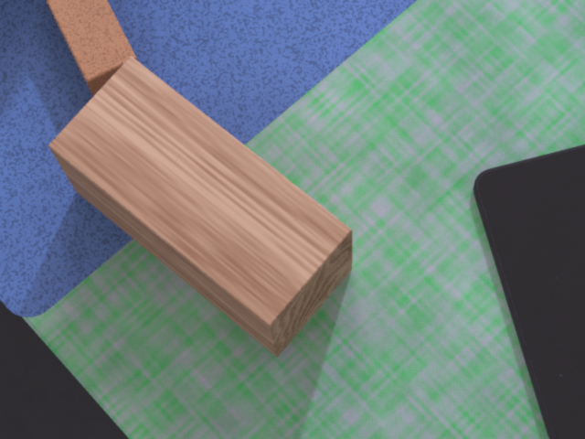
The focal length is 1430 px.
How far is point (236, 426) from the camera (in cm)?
72.1
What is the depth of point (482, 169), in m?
0.755
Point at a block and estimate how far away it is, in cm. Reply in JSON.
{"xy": [205, 205], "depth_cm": 67.7}
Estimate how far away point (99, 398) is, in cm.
72.8
